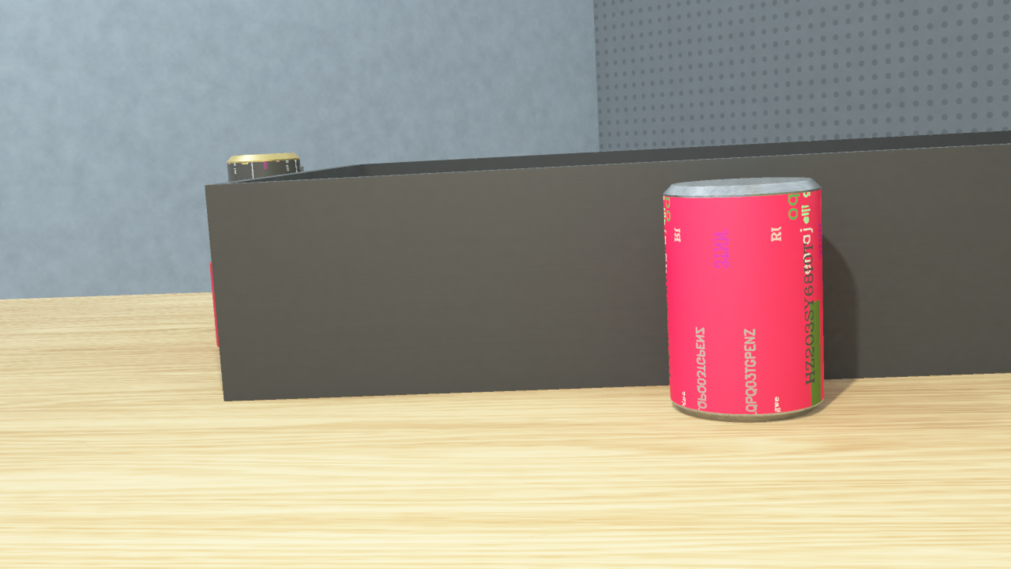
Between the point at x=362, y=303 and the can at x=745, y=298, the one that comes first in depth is the can at x=745, y=298.
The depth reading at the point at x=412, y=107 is 175.9 in.
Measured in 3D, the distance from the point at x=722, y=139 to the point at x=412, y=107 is 52.3 in.
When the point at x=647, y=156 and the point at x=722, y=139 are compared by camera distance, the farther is the point at x=722, y=139.
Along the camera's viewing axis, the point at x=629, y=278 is 23.0 in out.
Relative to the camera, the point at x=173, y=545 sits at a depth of 15.3 in.
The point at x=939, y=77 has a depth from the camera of 155.2 in.
